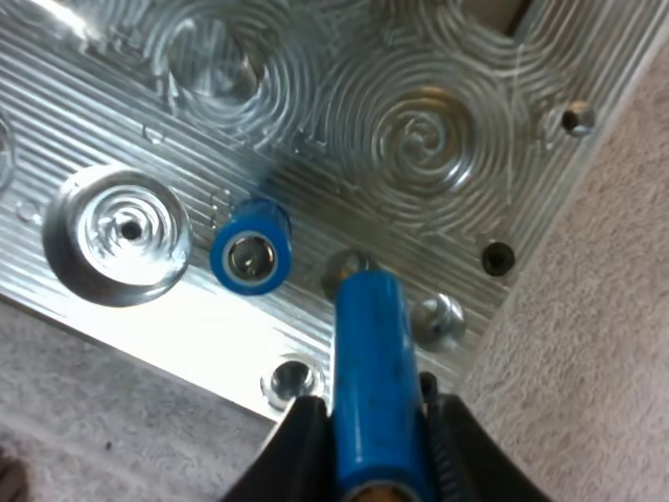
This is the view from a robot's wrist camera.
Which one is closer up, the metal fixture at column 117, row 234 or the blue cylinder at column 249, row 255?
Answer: the blue cylinder
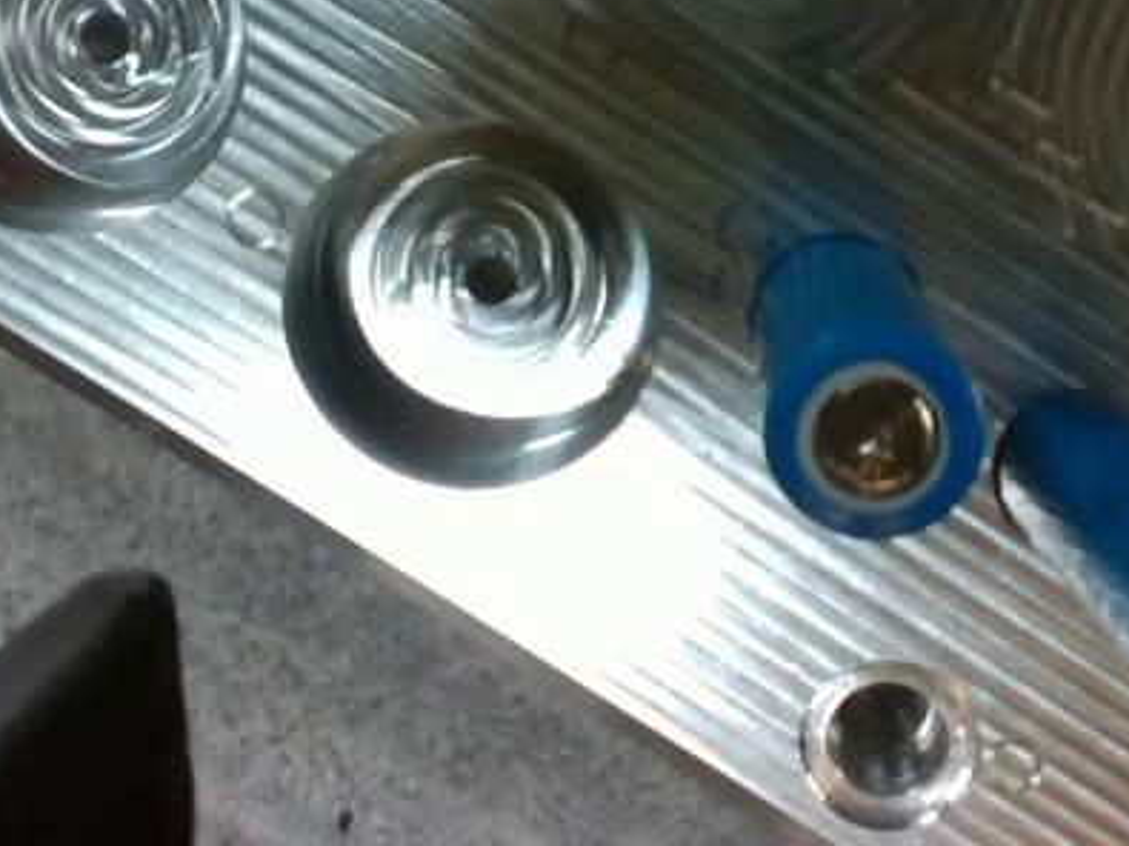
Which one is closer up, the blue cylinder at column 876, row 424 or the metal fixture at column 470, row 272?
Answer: the blue cylinder
